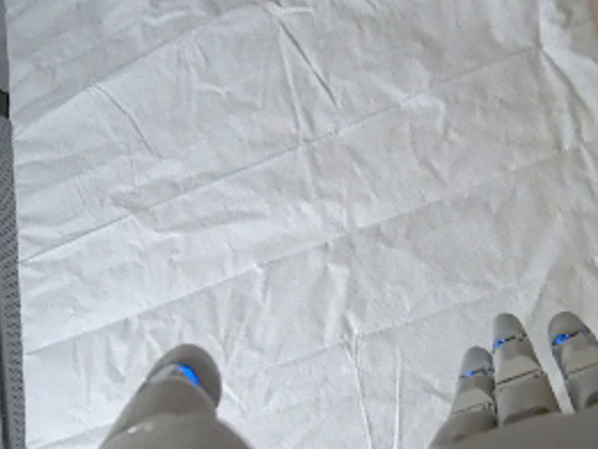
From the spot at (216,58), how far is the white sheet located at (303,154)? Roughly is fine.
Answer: ~19 centimeters
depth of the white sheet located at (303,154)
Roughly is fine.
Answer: ~65 centimeters
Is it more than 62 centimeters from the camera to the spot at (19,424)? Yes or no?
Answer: Yes
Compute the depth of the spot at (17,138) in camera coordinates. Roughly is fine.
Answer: ~89 centimeters
